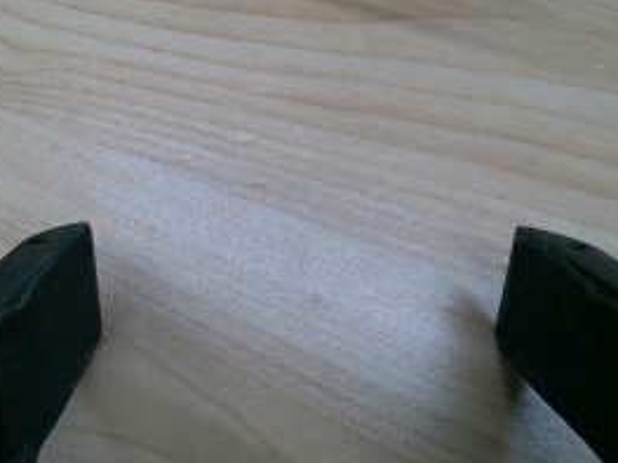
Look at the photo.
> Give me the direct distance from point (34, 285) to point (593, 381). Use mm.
Going straight from point (34, 285) to point (593, 381) covers 79 millimetres.
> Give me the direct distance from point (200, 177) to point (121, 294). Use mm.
Going straight from point (200, 177) to point (121, 294) covers 33 millimetres.
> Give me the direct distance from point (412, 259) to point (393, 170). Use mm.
Going straight from point (412, 259) to point (393, 170) covers 23 millimetres.
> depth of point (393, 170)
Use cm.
The estimated depth of point (393, 170) from the camera is 12.2 centimetres.
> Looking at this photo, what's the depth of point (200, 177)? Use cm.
The distance from the camera to point (200, 177) is 11.6 centimetres.
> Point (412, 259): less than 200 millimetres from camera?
Yes.
